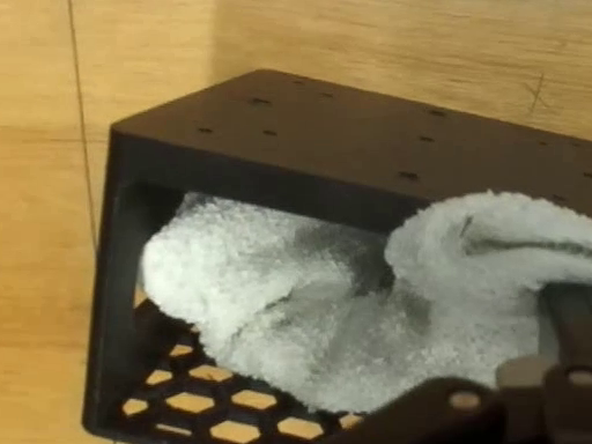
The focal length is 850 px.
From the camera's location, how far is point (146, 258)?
223mm

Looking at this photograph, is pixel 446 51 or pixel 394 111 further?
pixel 446 51

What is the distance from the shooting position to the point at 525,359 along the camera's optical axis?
155 mm

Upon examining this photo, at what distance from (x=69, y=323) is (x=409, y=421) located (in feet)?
0.912

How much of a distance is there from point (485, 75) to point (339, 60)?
0.054 meters

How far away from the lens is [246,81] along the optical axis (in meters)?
0.284

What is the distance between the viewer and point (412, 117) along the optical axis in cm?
27.8

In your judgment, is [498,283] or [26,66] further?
[26,66]

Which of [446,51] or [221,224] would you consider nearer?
[221,224]

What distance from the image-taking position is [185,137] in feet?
0.659

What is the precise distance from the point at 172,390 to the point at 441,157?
0.097m

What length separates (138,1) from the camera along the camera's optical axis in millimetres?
326

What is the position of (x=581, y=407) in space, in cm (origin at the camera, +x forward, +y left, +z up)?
(11.5, -4.0, -2.6)

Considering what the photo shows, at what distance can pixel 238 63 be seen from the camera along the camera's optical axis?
323 mm

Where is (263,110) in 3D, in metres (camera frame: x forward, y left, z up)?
(0.245, 0.009, 0.032)

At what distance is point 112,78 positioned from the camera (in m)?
0.336

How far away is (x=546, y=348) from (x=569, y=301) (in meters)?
0.011

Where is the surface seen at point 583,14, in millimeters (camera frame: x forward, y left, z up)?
(289, -101, 74)

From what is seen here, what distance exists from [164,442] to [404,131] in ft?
0.364

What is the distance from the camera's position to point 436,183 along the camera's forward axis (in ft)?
0.655

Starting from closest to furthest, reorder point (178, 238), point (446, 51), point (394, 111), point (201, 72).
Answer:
1. point (178, 238)
2. point (394, 111)
3. point (446, 51)
4. point (201, 72)

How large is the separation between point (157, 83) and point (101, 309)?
143 mm

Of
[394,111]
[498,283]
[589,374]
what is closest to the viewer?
[589,374]
